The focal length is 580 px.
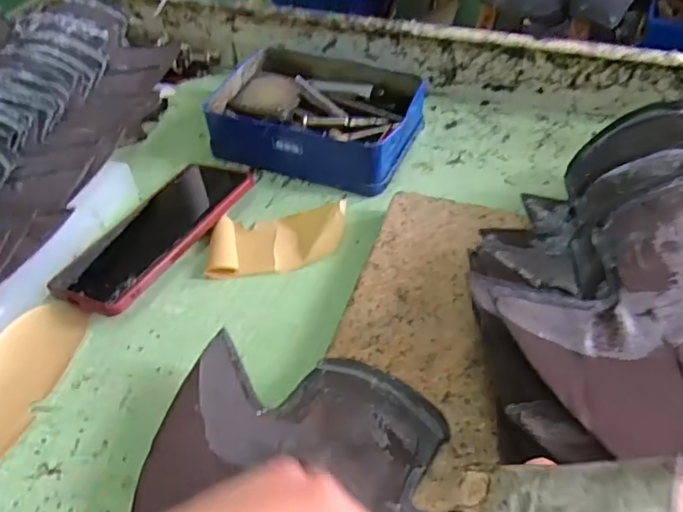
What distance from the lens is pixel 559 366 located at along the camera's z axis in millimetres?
280

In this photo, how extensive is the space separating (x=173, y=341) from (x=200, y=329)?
2.0 cm

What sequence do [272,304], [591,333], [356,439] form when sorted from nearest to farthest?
1. [591,333]
2. [356,439]
3. [272,304]

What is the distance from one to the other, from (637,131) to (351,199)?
0.221m

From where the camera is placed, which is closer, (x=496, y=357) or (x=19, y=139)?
(x=496, y=357)

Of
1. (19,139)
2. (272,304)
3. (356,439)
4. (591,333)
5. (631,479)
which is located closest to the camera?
(631,479)

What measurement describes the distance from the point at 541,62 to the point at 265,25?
0.899ft

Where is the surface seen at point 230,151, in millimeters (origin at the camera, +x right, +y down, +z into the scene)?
(-100, -94, 521)

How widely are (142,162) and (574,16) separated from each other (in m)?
1.161

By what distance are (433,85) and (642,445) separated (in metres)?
0.413

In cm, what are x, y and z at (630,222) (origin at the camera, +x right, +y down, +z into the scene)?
(14.8, -1.7, 29.8)

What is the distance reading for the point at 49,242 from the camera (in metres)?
0.418

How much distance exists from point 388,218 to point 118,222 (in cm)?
22.9

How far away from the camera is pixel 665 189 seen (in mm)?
297

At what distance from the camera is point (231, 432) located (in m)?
0.324

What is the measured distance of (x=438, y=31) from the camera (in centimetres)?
54.3

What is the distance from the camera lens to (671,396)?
0.269 m

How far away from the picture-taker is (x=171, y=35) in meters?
0.635

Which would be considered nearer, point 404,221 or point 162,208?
point 404,221

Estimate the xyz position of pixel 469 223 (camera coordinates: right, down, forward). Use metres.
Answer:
(0.095, -0.024, 0.432)

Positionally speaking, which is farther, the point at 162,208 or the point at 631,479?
the point at 162,208

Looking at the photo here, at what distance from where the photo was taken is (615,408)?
269 mm

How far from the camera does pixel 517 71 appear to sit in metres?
0.543
